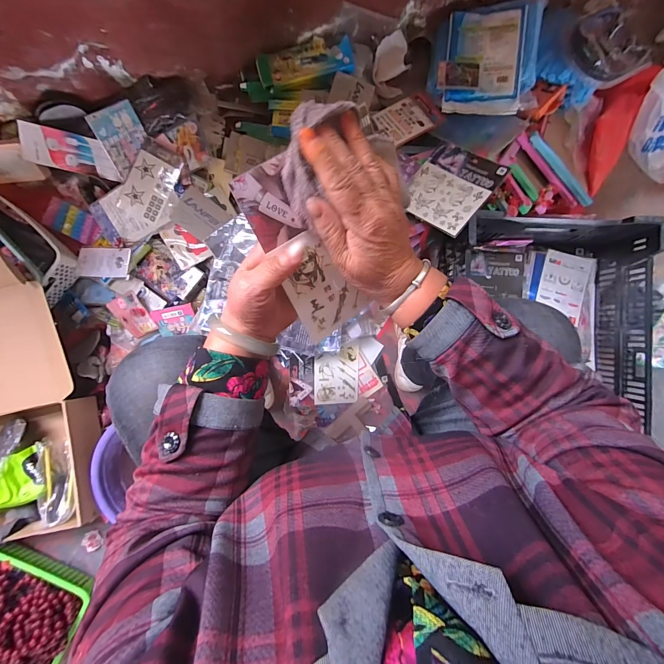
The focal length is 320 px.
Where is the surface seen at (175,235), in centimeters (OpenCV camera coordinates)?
(-36.9, -22.6, 76.4)

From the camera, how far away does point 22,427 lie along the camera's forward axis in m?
0.741

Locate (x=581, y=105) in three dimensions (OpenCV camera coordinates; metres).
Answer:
(0.552, -0.501, 0.719)

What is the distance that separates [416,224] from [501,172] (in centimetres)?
18.5

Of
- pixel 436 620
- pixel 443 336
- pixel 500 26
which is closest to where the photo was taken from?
pixel 436 620

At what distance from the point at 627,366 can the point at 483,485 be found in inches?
28.18

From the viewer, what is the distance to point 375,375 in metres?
0.818

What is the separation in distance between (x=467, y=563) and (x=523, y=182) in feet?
2.601

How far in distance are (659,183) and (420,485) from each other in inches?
43.27

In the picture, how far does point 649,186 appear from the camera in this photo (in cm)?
84.2

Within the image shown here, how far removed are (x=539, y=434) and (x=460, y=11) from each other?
87.8 cm

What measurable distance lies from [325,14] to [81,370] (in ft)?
3.017

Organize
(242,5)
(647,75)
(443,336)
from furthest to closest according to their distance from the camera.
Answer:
(647,75) > (242,5) > (443,336)

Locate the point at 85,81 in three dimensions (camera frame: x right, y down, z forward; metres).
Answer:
(-0.512, -0.520, 0.673)

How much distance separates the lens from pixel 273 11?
63.0 centimetres

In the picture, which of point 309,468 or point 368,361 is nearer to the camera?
point 309,468

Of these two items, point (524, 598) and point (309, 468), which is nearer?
point (524, 598)

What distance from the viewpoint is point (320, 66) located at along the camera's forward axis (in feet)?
2.308

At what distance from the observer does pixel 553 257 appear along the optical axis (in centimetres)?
78.7

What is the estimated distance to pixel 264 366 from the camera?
1.091ft

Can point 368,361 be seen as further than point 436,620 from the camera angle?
Yes

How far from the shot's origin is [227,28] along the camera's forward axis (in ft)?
2.110

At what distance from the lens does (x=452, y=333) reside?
11.46 inches
